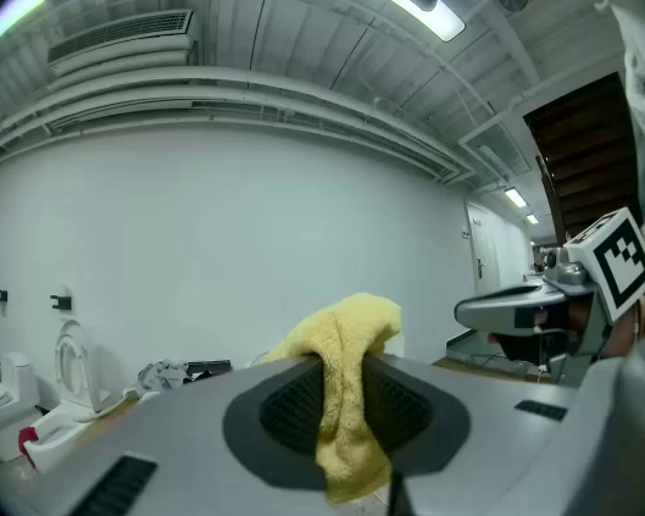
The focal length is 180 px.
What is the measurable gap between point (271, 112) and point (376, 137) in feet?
3.278

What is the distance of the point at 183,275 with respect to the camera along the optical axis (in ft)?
3.387

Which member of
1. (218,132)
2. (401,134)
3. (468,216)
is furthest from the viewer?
(468,216)

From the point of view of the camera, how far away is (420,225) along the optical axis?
188.9 centimetres

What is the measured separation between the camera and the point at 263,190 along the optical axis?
1.299m

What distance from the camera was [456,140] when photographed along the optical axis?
5.360 ft

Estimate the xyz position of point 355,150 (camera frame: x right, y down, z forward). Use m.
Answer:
(0.316, -1.084, 1.679)

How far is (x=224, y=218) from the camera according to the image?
1175 mm

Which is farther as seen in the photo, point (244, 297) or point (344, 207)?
point (344, 207)

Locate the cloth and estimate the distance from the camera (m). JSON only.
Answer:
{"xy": [342, 375], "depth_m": 0.090}

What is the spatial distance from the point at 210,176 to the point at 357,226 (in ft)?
4.005

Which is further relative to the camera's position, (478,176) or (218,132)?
(478,176)

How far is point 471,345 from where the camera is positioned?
1812mm

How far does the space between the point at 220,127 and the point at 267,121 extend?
39.1 centimetres

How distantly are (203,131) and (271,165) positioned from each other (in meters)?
0.638

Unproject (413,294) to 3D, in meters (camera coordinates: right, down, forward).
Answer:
(0.929, 0.375, 1.718)

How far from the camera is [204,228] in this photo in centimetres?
111.7

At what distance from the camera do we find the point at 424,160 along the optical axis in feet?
6.233
